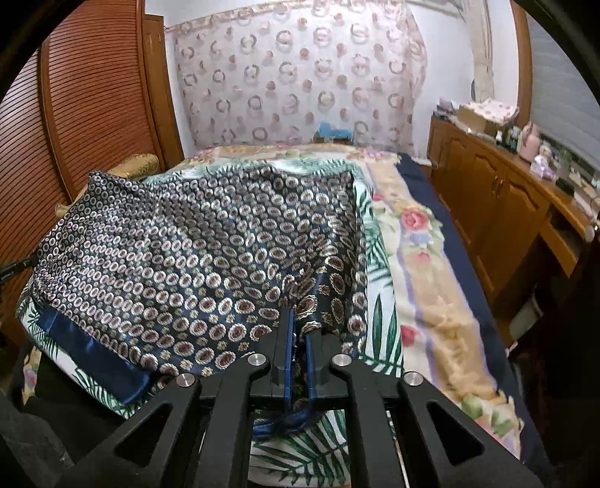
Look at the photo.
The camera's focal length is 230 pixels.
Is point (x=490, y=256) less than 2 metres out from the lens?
yes
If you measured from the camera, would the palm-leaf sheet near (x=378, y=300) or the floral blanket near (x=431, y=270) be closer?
the palm-leaf sheet
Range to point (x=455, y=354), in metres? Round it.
approx. 0.39 metres
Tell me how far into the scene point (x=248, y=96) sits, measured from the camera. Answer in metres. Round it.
approx. 1.73 metres
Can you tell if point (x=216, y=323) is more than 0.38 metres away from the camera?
no
